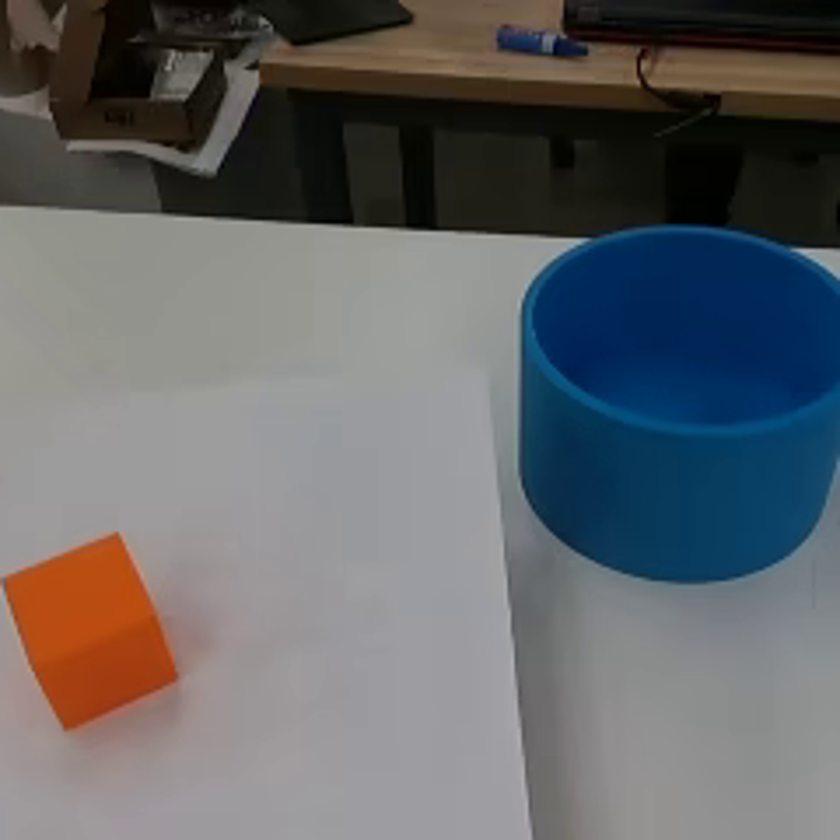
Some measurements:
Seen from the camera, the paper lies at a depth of 405 mm.
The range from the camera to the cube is 344 mm.
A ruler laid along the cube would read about 56 mm.
